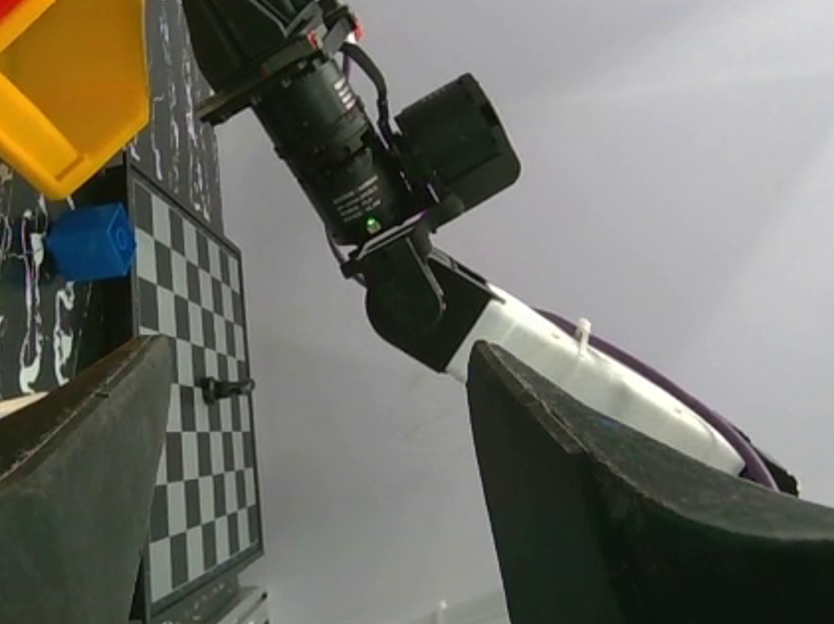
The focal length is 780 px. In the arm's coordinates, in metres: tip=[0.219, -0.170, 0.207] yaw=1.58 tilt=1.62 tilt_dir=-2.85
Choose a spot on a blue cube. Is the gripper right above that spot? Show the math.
Blue cube: pixel (92, 238)
Going straight down, the gripper lands: left of the image
Offset right in the image ≈ 0.114 m
Offset up in the image ≈ 0.266 m
Image right, in the arm's axes = (cos(yaw), sin(yaw)) = (cos(1.58), sin(1.58)) = (-0.009, 1.000)
Image up, in the arm's axes = (-sin(yaw), cos(yaw)) = (-1.000, -0.009)
Move = offset right * image right + offset up * image up = 0.114 * (-0.009, 1.000) + 0.266 * (-1.000, -0.009) = (-0.267, 0.112) m
Target = tip + move = (0.219, -0.170) + (-0.267, 0.112) = (-0.048, -0.058) m
Length of the move = sqrt((-0.267)^2 + 0.112^2) = 0.290 m
Lined up (within 0.02 m)? 0.290 >= 0.02, so no
